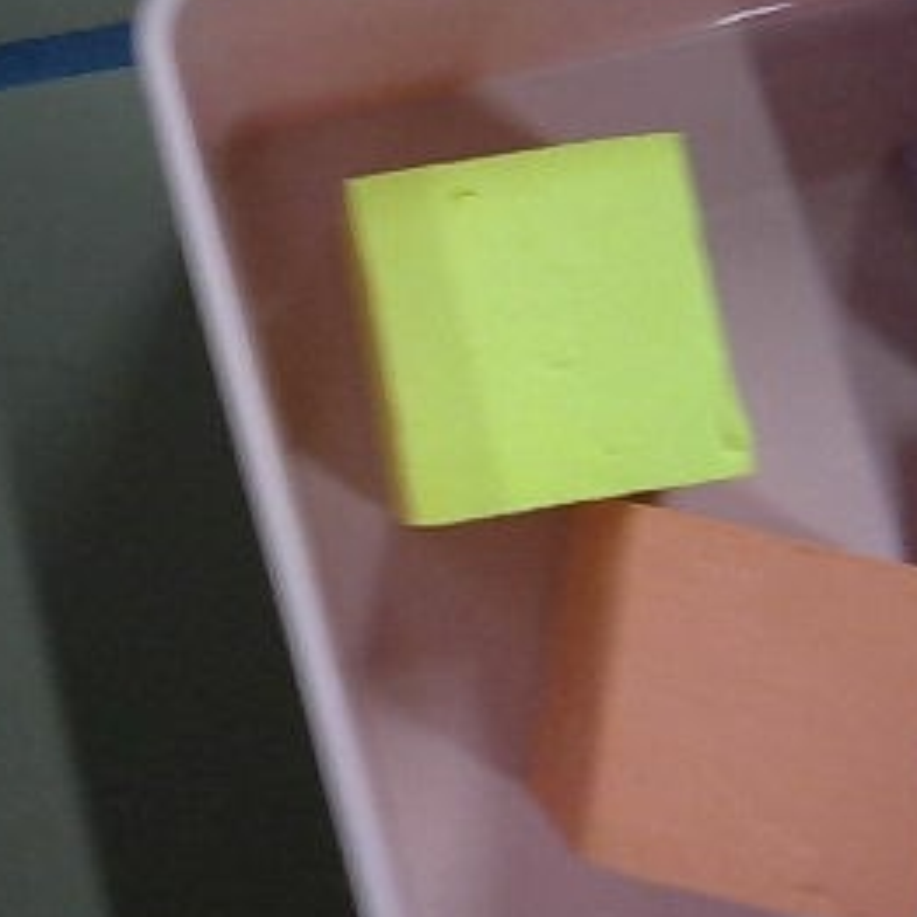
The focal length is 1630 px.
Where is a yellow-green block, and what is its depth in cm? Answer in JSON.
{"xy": [537, 281], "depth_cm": 28.5}
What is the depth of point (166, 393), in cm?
34.5
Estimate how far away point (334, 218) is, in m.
0.348
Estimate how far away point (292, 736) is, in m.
0.336
